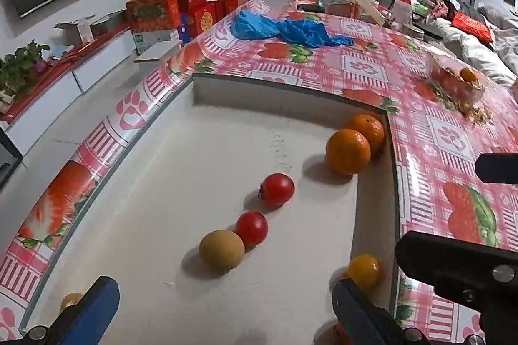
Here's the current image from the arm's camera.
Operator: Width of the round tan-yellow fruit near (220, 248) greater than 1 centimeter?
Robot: yes
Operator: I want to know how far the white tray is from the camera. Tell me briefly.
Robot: Roughly 21.8 centimeters.
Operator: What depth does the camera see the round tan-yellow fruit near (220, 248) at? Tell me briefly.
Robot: 15.2 centimeters.
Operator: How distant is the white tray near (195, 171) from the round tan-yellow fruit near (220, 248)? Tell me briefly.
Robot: Just about 8.9 centimeters.
